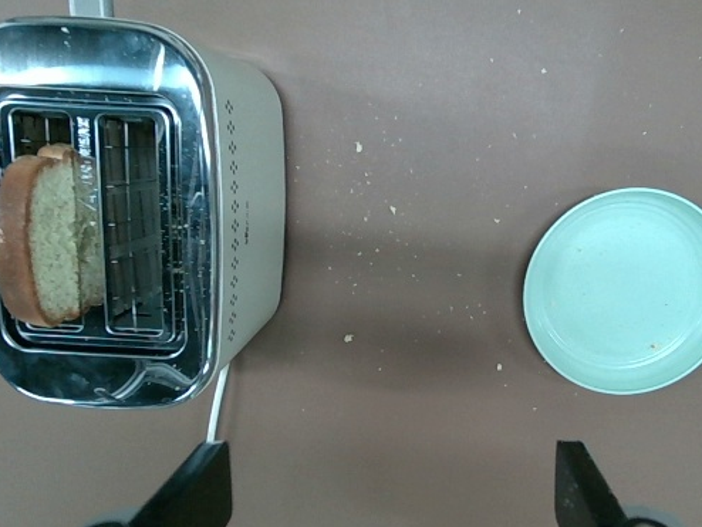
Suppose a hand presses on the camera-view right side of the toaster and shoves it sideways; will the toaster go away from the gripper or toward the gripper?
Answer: away from the gripper
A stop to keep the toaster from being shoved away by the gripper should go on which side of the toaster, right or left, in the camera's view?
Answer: left
